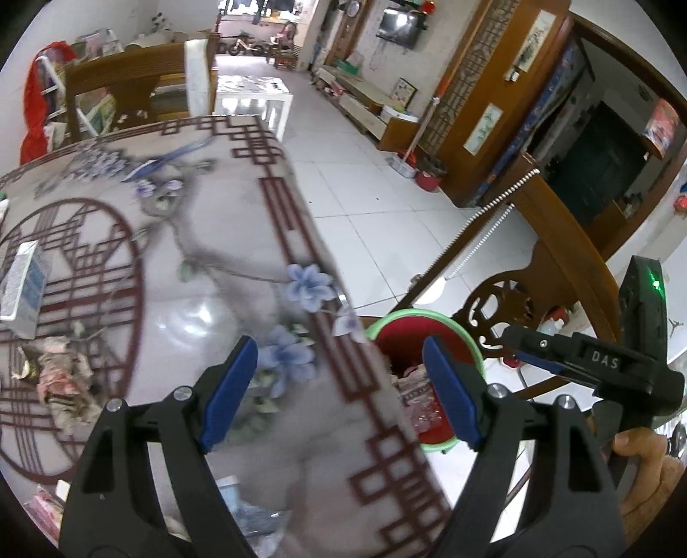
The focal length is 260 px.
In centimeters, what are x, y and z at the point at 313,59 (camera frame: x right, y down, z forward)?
(-50.5, -375.2, 359.6)

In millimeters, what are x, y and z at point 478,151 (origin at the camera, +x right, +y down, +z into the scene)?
(1129, -973, 1822)

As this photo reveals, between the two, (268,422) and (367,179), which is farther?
(367,179)

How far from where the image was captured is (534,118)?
4.733ft

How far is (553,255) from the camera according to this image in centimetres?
36.7

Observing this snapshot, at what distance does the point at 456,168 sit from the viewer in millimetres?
2050

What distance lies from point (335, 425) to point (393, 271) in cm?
124.7

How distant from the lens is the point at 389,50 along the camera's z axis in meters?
2.282

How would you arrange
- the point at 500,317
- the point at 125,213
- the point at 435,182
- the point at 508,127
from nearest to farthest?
the point at 125,213
the point at 500,317
the point at 508,127
the point at 435,182

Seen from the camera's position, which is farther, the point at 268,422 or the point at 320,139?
the point at 320,139

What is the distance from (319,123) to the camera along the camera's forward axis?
2371 millimetres

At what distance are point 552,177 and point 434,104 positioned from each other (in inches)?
85.42

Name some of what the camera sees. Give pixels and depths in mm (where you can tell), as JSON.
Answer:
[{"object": "crumpled wrapper", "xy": [60, 382]}, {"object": "small white-blue box", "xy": [23, 283]}, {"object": "table", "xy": [193, 266], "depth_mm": 274}]

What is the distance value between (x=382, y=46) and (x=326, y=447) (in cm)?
365.0

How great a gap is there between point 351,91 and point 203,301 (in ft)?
10.011

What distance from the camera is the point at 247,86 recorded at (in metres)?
1.487

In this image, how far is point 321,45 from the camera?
3316mm

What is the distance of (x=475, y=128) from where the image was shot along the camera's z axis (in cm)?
177.9
